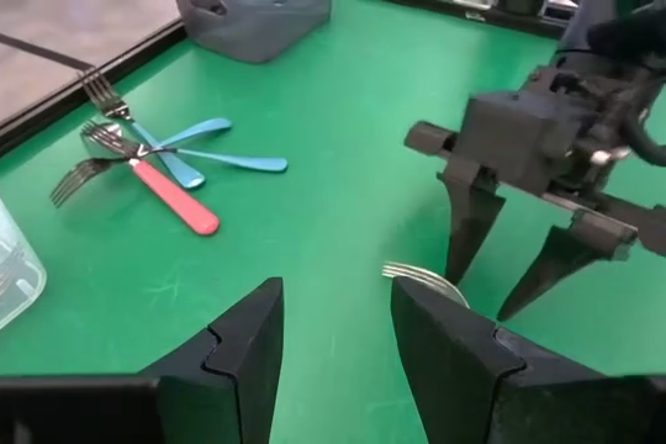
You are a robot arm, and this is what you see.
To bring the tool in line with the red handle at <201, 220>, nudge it left.
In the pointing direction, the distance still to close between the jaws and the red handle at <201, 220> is 19.9 cm.
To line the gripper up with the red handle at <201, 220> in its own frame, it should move 9.0 cm left and 4.7 cm down.
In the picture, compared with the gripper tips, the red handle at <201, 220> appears higher.
